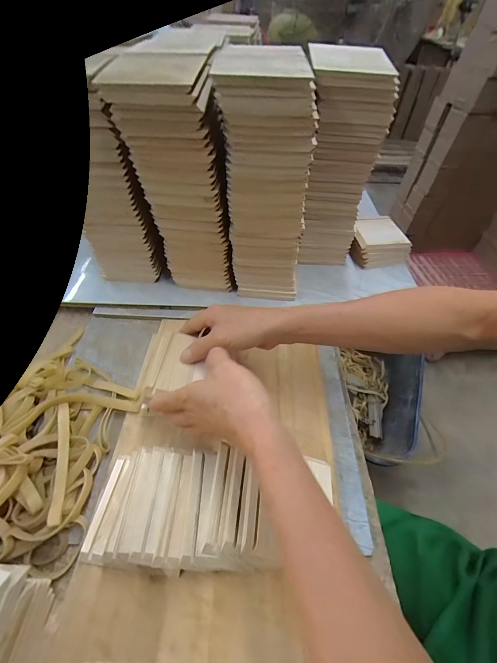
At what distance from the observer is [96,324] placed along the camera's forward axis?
0.48 meters

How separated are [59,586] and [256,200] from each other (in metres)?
0.46

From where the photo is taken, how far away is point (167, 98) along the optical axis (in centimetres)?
29.2

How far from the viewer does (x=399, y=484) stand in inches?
39.13

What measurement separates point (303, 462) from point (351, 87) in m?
0.42

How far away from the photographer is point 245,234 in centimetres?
41.8

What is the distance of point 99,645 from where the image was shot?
244 millimetres

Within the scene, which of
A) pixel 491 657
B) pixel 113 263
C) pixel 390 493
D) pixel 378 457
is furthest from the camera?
pixel 390 493

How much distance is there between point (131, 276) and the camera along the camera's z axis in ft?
1.69

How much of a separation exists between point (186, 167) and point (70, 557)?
0.44 m

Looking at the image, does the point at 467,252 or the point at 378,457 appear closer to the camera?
the point at 378,457

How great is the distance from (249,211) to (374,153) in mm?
206

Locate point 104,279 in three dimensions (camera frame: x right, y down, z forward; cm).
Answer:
(-25.5, -9.1, 52.5)

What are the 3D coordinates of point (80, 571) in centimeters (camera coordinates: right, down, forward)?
(-15.4, 22.0, 27.2)

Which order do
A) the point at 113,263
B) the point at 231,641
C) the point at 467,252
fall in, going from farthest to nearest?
the point at 467,252 → the point at 113,263 → the point at 231,641

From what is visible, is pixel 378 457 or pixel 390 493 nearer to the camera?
pixel 378 457

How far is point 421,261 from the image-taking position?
162.9cm

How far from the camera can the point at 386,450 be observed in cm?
96.8

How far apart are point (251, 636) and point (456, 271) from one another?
73.70 inches

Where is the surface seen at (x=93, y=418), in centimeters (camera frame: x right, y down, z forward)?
(-19.7, 11.0, 37.6)

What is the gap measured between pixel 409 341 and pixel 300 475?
0.647 feet

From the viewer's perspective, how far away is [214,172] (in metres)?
0.36

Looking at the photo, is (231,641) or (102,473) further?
(102,473)
